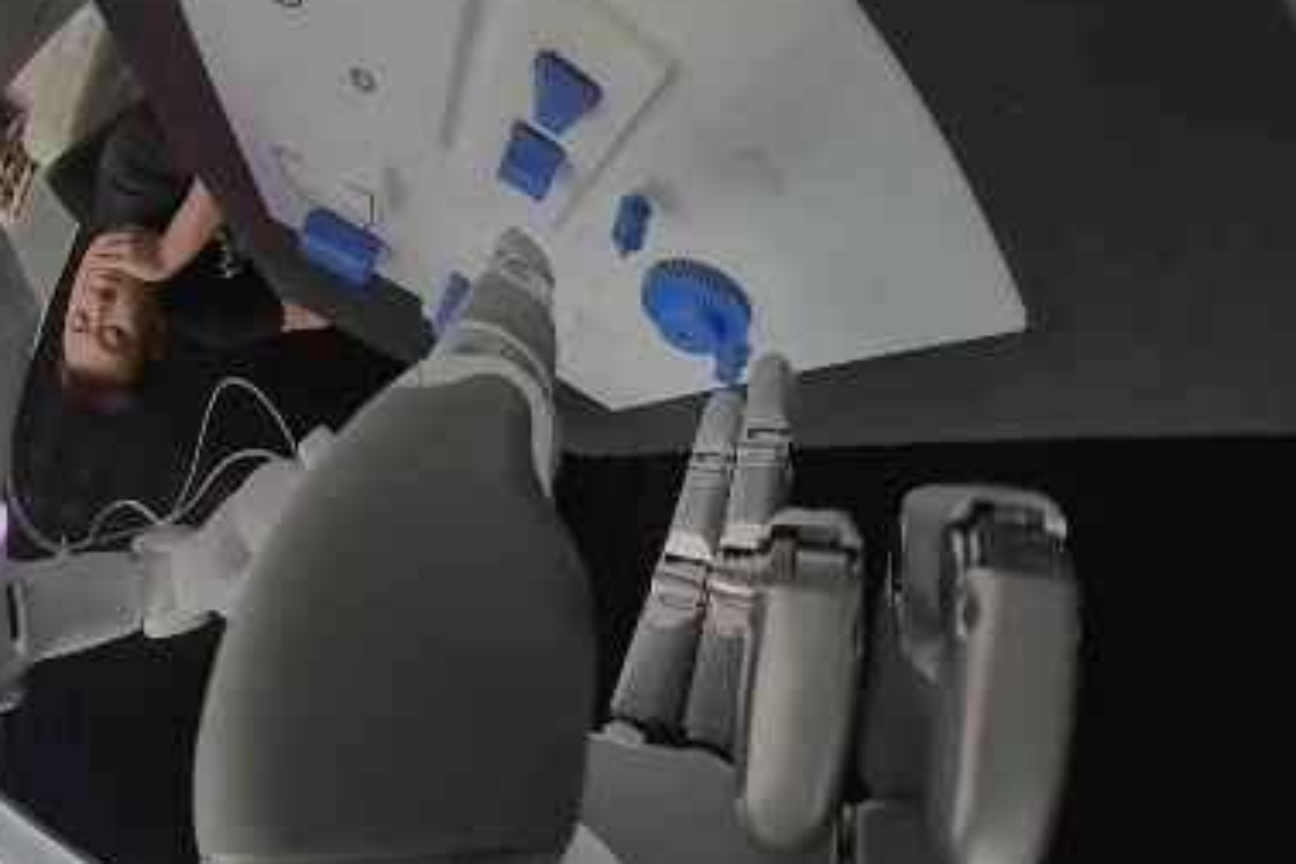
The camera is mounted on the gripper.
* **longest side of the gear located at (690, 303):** 6.6 cm
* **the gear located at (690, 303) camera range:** 22.7 cm
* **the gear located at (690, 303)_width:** 4.2 cm
